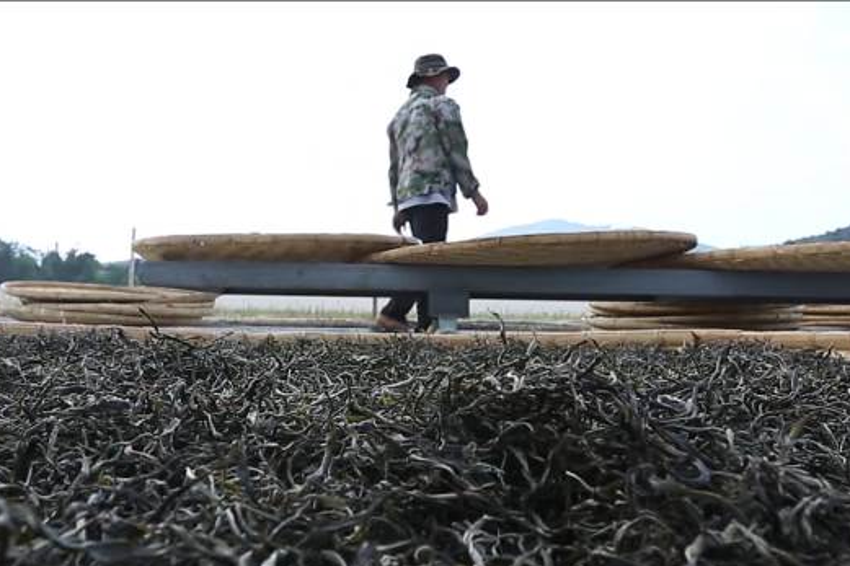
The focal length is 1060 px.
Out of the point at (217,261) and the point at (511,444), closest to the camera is the point at (511,444).
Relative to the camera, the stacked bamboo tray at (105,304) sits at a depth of 4.61 metres.
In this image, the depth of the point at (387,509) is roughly 2.19 metres.
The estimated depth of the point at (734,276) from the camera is 4.92 metres.
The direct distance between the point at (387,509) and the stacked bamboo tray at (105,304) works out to 2.77 metres.
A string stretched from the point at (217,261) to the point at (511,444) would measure 3.02 metres.
